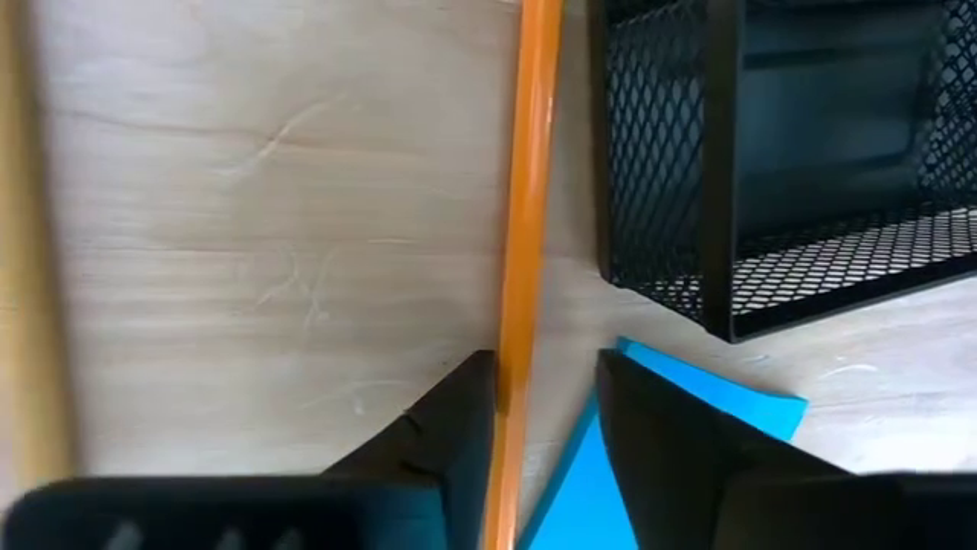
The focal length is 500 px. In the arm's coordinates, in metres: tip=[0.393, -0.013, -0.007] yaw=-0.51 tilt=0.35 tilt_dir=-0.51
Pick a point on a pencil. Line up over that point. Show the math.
Pencil: at (524, 260)
Spot straight below the gripper: (538, 366)
Gap right in the picture ≈ -0.004 m
Gap up in the picture ≈ 0.026 m
Picture right, in the arm's axes = (cos(yaw), sin(yaw)) = (cos(-0.51), sin(-0.51)) = (0.873, -0.488)
Picture up, in the arm's axes = (-sin(yaw), cos(yaw)) = (0.488, 0.873)
Move = gap right * picture right + gap up * picture up = -0.004 * (0.873, -0.488) + 0.026 * (0.488, 0.873) = (0.009, 0.025) m
Goal = tip + move = (0.393, -0.013) + (0.009, 0.025) = (0.402, 0.012) m
Length of the move = sqrt(0.009^2 + 0.025^2) = 0.027 m
Lined up before moving (within 0.02 m)? 0.027 >= 0.02, so no
